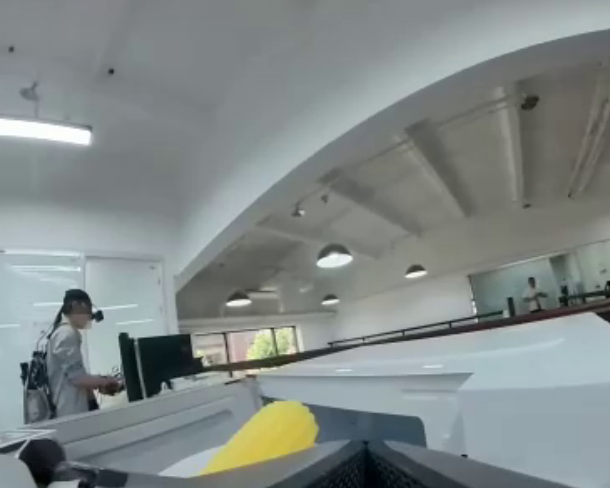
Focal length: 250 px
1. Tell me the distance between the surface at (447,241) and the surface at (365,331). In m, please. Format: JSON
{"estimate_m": 2.42}
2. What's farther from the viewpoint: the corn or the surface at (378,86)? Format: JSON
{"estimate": "surface at (378,86)"}
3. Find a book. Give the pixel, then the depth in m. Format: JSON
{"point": null, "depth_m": null}
